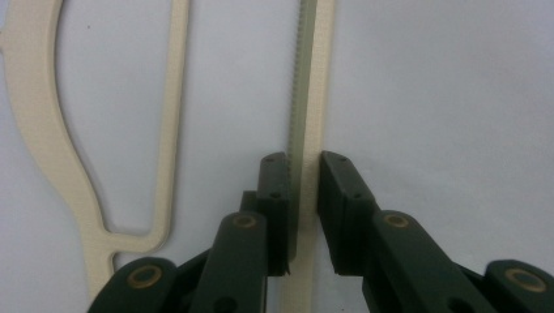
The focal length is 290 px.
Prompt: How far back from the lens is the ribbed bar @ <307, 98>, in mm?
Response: 90 millimetres.

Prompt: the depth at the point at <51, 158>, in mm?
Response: 95 millimetres.

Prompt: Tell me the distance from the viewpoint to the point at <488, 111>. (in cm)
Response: 11 centimetres.

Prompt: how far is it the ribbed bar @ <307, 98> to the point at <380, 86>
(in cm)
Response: 4 centimetres.

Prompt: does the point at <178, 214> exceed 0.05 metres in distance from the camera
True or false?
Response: True.

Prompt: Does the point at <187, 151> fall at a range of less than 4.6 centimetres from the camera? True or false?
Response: False.

